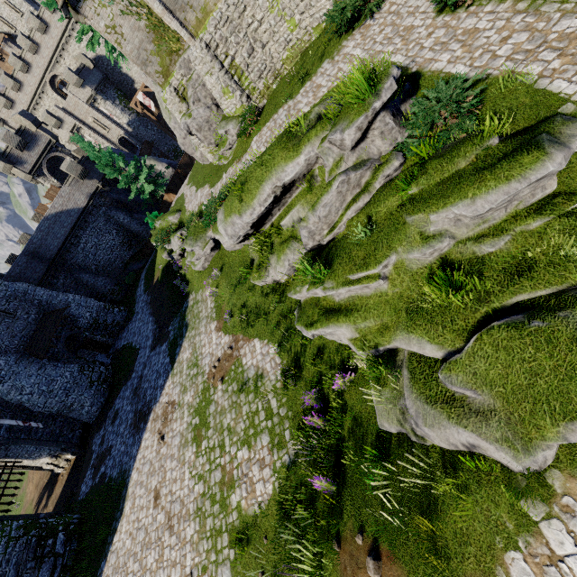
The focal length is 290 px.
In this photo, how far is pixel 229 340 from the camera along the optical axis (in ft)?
47.1

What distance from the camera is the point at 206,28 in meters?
15.5

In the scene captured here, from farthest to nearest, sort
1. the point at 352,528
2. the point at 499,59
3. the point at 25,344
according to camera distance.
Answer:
the point at 25,344 → the point at 499,59 → the point at 352,528

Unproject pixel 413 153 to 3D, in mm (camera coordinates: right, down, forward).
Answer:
(3185, -3438, 7359)

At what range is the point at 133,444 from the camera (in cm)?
1717

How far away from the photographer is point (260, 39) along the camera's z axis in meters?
16.0

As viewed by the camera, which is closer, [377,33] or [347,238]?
[347,238]

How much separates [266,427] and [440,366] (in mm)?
7127

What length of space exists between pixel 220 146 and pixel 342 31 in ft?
31.0

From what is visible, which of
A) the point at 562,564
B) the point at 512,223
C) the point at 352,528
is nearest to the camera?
the point at 562,564

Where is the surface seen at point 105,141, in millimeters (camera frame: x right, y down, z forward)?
(-28793, -23248, 45500)

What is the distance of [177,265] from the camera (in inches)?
943

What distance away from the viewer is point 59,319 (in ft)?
86.6

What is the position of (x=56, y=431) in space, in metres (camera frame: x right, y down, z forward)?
(-19.36, 11.92, 24.06)

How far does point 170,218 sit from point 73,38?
39.3m

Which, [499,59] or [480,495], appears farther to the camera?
[499,59]

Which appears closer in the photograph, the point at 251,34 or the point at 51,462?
the point at 251,34

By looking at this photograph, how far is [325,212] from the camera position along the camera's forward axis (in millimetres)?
8102

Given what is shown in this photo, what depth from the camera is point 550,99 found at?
5852 millimetres

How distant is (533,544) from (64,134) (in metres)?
61.7

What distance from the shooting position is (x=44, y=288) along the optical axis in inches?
1110

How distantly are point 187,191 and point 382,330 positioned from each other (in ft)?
76.2

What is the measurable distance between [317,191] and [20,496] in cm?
4815
